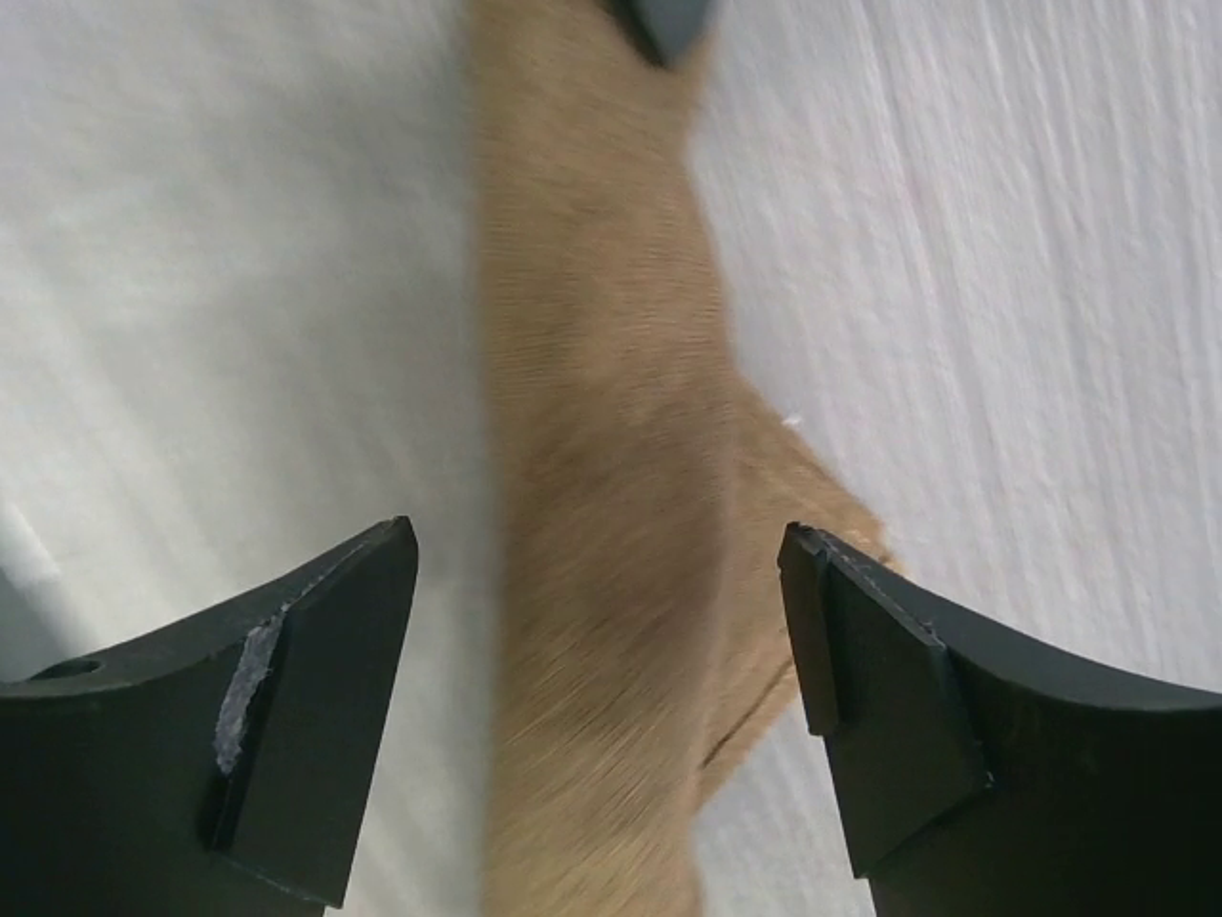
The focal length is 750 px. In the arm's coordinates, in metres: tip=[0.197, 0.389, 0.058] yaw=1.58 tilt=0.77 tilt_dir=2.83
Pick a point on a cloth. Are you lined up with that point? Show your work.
Cloth: at (655, 482)
Spot straight below the gripper: (558, 508)
Error right in the picture ≈ 0.025 m
Error up in the picture ≈ 0.006 m
Picture right, in the arm's axes = (cos(yaw), sin(yaw)) = (cos(1.58), sin(1.58)) = (-0.009, 1.000)
Picture up, in the arm's axes = (-sin(yaw), cos(yaw)) = (-1.000, -0.009)
Move = error right * picture right + error up * picture up = 0.025 * (-0.009, 1.000) + 0.006 * (-1.000, -0.009) = (-0.006, 0.025) m
Target = tip + move = (0.197, 0.389) + (-0.006, 0.025) = (0.191, 0.414) m
Length of the move = sqrt((-0.006)^2 + 0.025^2) = 0.026 m
Lined up (within 0.02 m)? 0.026 >= 0.02, so no
